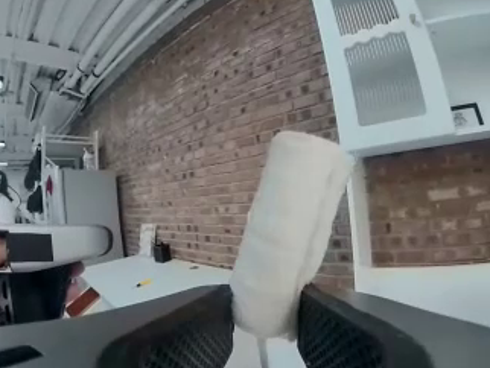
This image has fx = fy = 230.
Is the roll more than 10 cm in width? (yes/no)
No
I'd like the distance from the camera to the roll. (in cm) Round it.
10 cm
